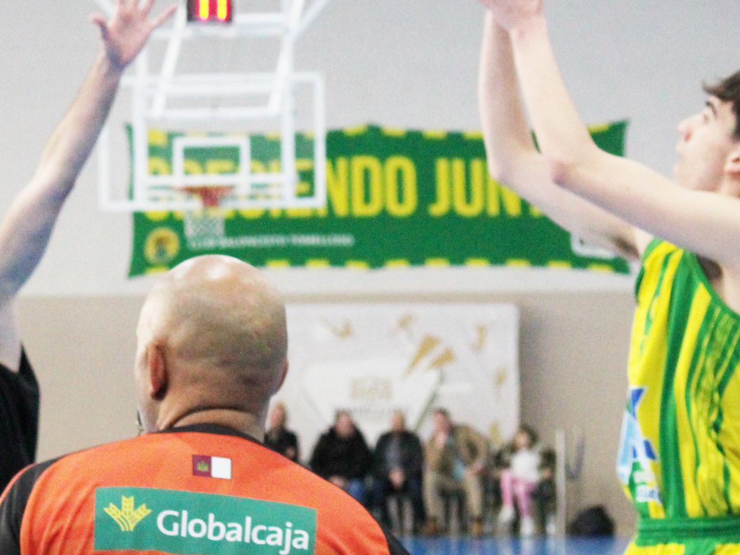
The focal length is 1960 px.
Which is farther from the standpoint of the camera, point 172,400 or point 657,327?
point 657,327

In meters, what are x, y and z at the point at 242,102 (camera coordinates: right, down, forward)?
(-1.37, -1.87, 21.18)

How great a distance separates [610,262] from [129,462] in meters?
18.7

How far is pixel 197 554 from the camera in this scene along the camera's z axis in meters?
2.36

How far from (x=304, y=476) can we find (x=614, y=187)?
45.3 inches

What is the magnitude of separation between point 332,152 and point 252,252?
4.59 feet

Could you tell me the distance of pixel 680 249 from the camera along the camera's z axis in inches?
149

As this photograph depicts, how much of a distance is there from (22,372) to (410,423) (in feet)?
52.2

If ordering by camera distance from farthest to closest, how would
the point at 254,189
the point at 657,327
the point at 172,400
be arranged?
the point at 254,189 > the point at 657,327 > the point at 172,400

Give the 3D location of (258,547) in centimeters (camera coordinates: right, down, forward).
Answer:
(-13, 33, 238)

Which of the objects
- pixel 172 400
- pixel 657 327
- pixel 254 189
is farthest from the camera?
pixel 254 189

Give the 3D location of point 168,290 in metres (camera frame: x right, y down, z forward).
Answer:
(-0.26, 0.02, 2.53)

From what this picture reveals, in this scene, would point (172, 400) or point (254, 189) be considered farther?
point (254, 189)

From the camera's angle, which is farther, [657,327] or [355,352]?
[355,352]

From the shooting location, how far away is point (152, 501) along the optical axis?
237cm

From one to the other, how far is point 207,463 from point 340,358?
18.5 meters

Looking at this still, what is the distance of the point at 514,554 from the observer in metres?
17.7

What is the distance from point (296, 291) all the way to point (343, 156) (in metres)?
1.56

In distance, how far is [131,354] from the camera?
21.2 m

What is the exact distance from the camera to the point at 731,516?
12.3ft

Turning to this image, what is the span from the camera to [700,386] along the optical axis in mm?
3738

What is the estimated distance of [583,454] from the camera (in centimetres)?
2108

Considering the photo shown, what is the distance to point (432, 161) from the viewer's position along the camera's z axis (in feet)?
69.6
